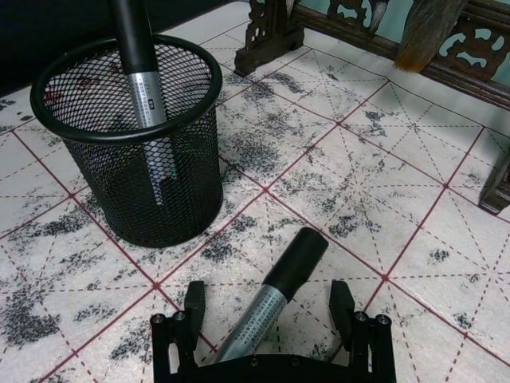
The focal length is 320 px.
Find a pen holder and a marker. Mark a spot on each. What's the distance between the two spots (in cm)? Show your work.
Pen holder: at (143, 171), depth ~ 14.9 cm
Marker: at (275, 290), depth ~ 17.1 cm
Gap in the image plane ~ 9.0 cm
Depth gap = 17.1 - 14.9 = 2.2 cm
Distance = sqrt(gap in the image plane**2 + depth gap**2) = sqrt(9.0**2 + 2.2**2) = 9.3 cm
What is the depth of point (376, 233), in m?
0.212
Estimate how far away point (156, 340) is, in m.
0.127
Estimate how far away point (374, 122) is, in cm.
28.3
